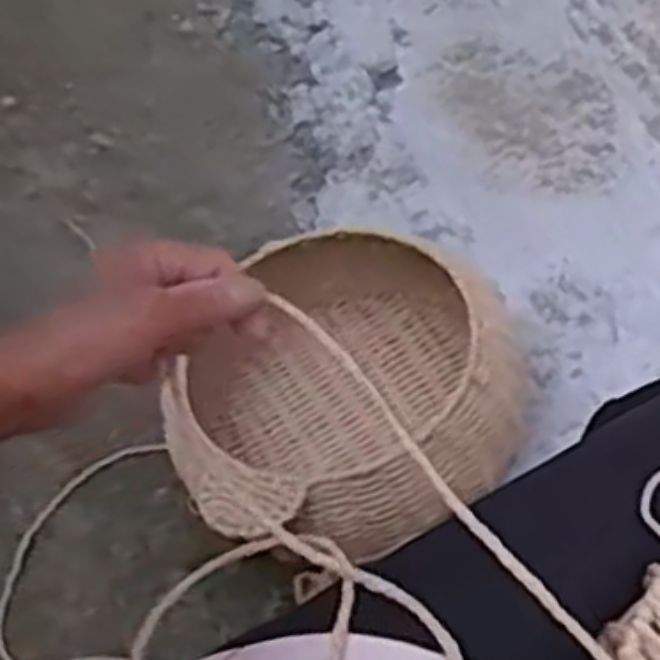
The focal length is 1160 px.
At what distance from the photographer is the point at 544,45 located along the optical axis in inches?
53.61

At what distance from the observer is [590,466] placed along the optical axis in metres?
0.52

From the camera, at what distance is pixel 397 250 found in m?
1.05

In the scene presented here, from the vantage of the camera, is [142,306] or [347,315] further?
[347,315]

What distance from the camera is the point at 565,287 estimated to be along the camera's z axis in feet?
3.68

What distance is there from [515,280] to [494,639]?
722 mm

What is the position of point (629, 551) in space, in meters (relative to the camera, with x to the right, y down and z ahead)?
(0.128, 0.095, 0.486)

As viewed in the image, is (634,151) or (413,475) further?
(634,151)

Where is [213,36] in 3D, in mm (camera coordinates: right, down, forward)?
(-138, -351, 1429)

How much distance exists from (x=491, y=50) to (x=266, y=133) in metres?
0.28

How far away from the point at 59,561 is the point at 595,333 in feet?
1.73

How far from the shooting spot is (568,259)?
1.14m

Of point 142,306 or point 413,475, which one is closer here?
point 142,306

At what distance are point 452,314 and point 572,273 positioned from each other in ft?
0.44

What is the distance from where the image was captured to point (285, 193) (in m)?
1.26

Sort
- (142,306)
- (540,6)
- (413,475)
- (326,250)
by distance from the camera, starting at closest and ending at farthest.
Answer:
(142,306) < (413,475) < (326,250) < (540,6)

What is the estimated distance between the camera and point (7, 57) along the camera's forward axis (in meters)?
1.43

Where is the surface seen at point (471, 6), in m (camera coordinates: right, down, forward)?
(0.172, -0.391, 1.417)

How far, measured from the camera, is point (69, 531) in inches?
40.95

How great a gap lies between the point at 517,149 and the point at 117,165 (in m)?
0.44

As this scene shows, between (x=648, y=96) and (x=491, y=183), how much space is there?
22.6 cm

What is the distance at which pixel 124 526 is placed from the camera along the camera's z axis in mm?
1041

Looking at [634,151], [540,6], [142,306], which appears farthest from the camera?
[540,6]
